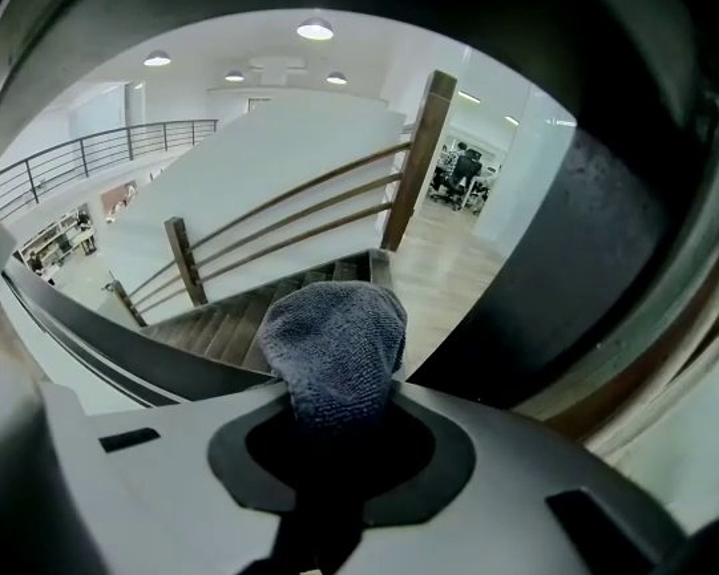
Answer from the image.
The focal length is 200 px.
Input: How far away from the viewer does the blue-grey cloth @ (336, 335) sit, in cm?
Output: 9.4 centimetres
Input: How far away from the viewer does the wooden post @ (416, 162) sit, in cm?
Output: 112.9 centimetres
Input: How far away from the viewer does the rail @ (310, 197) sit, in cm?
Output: 137.8 centimetres
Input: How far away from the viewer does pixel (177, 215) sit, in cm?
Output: 147.1 centimetres
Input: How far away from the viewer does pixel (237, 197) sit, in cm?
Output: 138.3 centimetres
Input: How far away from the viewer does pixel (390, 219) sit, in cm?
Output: 139.6 centimetres
